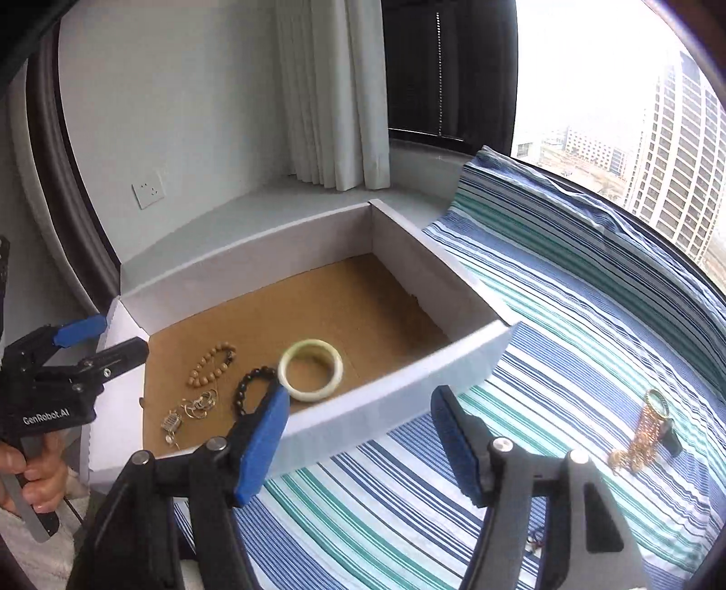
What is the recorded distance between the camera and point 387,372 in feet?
1.08

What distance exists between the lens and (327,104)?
56.2cm

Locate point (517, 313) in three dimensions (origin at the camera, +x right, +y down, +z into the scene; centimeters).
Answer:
(24.5, 0.1, 38.4)

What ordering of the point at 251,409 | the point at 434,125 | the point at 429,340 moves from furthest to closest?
1. the point at 434,125
2. the point at 429,340
3. the point at 251,409

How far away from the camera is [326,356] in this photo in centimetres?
34.6

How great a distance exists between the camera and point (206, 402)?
1.003ft

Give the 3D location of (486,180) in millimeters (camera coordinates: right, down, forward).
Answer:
(280, -294, 522)

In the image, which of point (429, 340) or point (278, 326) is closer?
point (429, 340)

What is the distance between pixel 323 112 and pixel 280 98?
259mm

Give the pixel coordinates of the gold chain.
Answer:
[642,438]

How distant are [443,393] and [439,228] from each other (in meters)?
0.52

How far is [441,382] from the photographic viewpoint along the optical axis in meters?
0.24

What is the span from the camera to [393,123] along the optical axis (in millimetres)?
758

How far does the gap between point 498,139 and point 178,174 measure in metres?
0.89

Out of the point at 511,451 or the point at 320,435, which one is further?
the point at 320,435

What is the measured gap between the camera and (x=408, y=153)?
2.118ft

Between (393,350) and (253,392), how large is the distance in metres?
0.18

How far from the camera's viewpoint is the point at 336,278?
17.99 inches

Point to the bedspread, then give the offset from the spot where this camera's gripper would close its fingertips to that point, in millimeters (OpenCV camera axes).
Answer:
(567, 327), offset (331, -14, 225)
